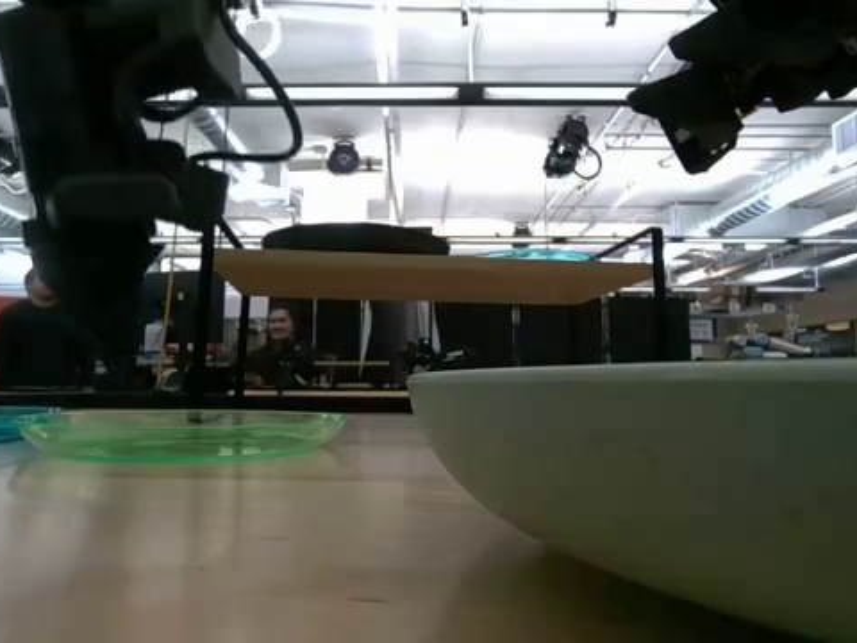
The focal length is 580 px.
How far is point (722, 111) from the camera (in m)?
0.346
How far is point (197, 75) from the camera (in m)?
0.329
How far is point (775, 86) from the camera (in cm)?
33.7
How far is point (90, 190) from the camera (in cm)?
26.4
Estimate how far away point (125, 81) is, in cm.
34.1
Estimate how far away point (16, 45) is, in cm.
31.7
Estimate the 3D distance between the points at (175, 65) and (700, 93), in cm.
30.3
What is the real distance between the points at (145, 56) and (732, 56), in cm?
30.4
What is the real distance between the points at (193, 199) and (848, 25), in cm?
35.5
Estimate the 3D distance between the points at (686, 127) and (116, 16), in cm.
32.5
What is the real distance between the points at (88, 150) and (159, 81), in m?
0.056
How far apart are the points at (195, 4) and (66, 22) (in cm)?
8.1
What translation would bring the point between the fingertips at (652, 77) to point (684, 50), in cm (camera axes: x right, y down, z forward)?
0.6, -0.3, -2.4
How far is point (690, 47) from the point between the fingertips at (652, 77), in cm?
2.6
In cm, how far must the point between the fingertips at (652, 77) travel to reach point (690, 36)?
2.7
